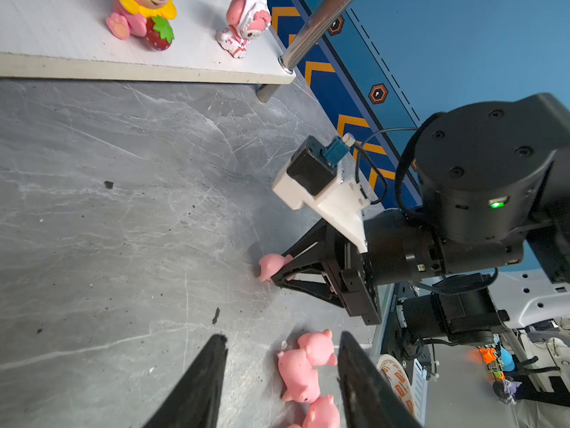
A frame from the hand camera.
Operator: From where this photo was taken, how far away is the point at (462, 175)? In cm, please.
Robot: Approx. 12.9 centimeters.
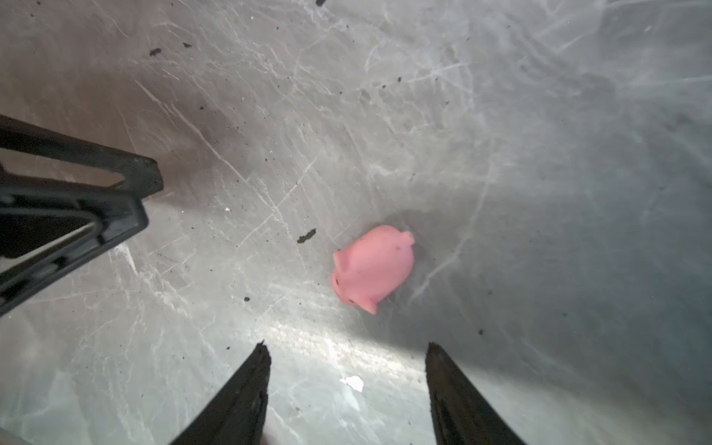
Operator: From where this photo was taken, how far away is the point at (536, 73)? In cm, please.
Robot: Approx. 12.9 centimeters.
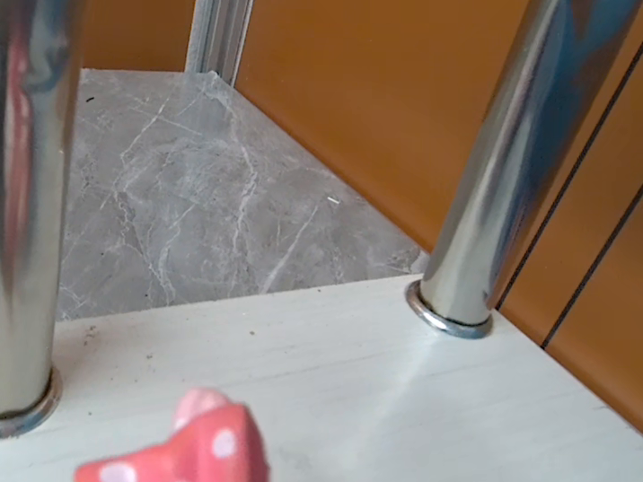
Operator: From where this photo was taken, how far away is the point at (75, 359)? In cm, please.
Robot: Approx. 15.5 centimeters.
